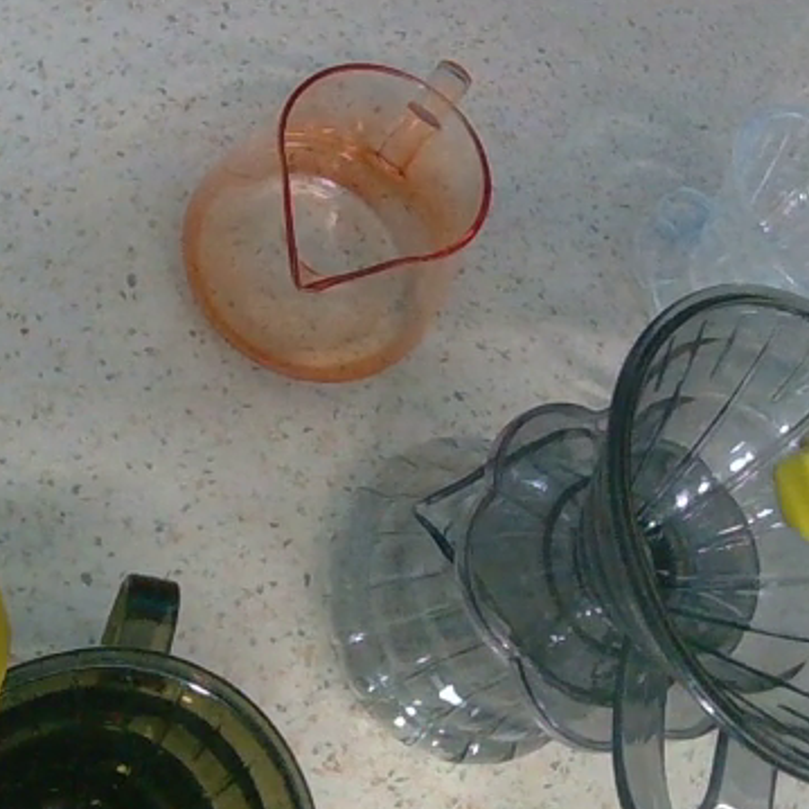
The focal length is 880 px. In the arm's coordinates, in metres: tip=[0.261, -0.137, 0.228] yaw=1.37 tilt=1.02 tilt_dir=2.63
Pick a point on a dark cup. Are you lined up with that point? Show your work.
Dark cup: pixel (131, 744)
Going straight down, the gripper lands at: (171, 677)
Gap right in the image: about -0.002 m
Gap up in the image: about -0.015 m
Image right, in the arm's axes = (cos(yaw), sin(yaw)) = (cos(1.37), sin(1.37)) = (0.199, 0.980)
Image up, in the arm's axes = (-sin(yaw), cos(yaw)) = (-0.980, 0.199)
Move = gap right * image right + gap up * image up = -0.002 * (0.199, 0.980) + (-0.015) * (-0.980, 0.199) = (0.014, -0.005) m
New position = tip + move = (0.261, -0.137) + (0.014, -0.005) = (0.275, -0.142) m
Length of the move = sqrt(0.014^2 + (-0.005)^2) = 0.015 m
Lined up (within 0.02 m)? 0.015 < 0.02, so yes
